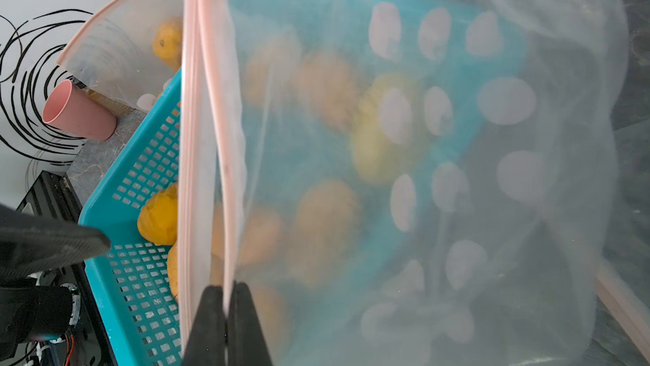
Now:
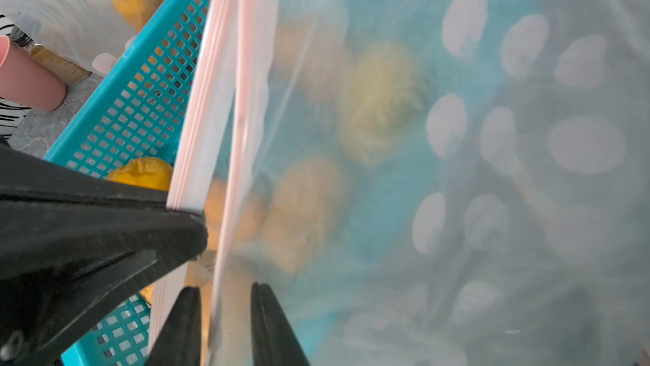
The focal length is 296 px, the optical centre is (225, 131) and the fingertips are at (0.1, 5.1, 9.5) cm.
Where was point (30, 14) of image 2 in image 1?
[89, 70]
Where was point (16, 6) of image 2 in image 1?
[78, 65]
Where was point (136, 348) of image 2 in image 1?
[170, 339]
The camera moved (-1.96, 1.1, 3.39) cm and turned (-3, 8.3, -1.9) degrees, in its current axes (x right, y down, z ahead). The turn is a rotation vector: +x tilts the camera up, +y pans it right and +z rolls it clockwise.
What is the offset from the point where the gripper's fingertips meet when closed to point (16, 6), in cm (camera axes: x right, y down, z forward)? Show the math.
In image 1: (78, 65)
Lens distortion: small, but non-square pixels can throw off triangulation
Depth by eye ≈ 22.9 cm
Right of the camera ≈ -16.2 cm
Down from the camera ≈ -9.0 cm
From the fingertips = (right, down, depth) − fingertips = (-16.2, -9.0, 22.9) − (0.1, 5.1, 9.5) = (-16.3, -14.1, 13.4) cm
Between the fingers? no
